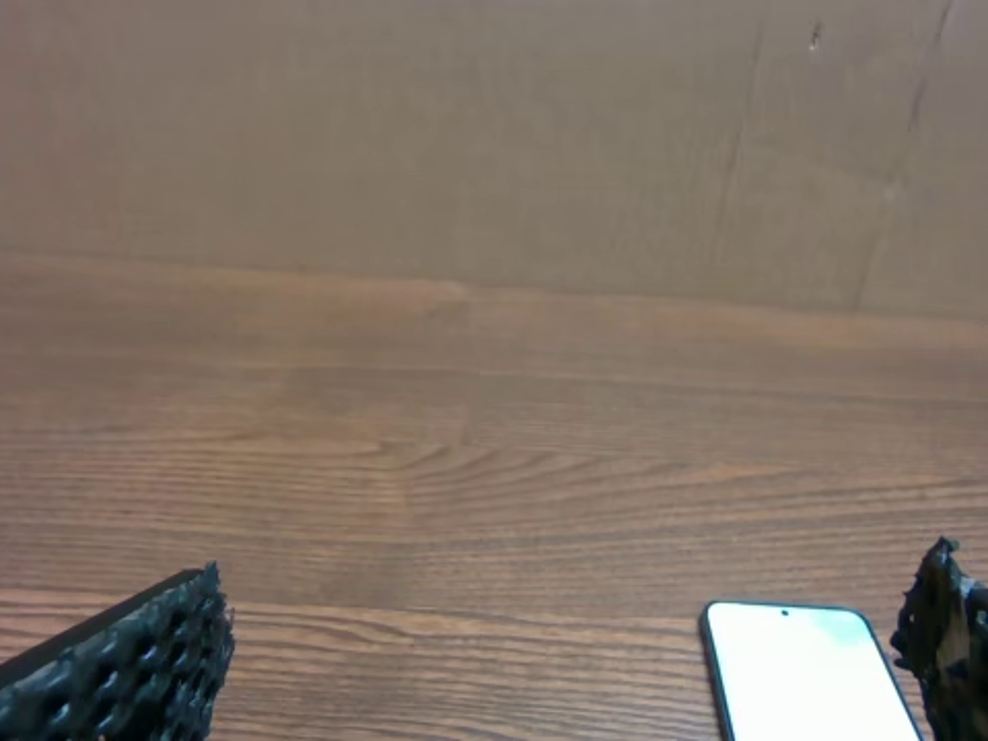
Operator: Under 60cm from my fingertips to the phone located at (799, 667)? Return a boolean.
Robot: true
